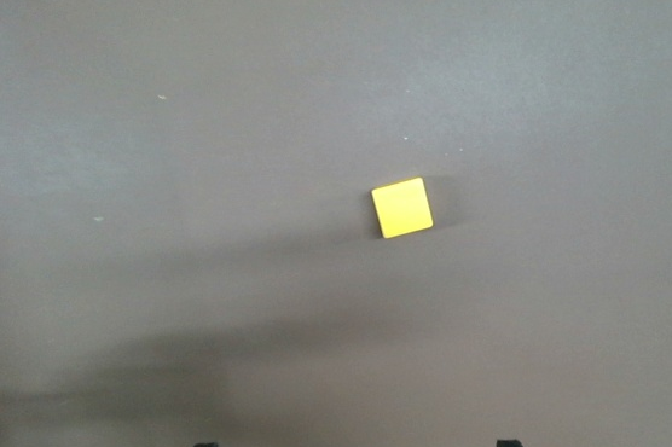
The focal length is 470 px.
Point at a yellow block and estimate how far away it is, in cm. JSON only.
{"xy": [401, 202], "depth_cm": 45.5}
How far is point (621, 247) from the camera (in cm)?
50.2
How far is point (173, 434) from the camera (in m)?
0.573
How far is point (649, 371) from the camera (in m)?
0.538
